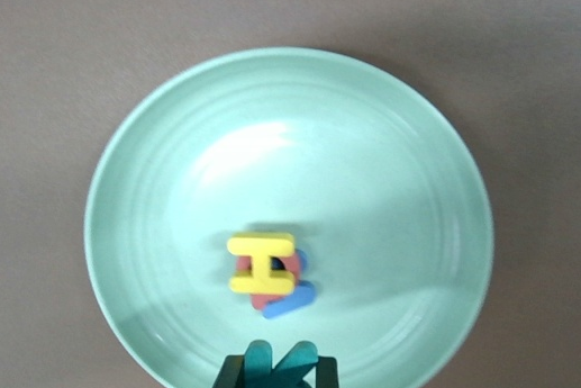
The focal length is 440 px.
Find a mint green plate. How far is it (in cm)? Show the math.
Location: (307, 143)
Opposite edges: (85, 214), (491, 235)
Span in the image = sqrt((491 - 85)^2 + (235 - 214)^2) = 407 px
Physical span: about 19.4 cm
Depth = focal length * physical span / span in the image = 440 * 19.4 / 407 = 21.0 cm
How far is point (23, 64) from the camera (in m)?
0.213
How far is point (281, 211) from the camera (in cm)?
23.1
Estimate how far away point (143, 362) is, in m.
0.234
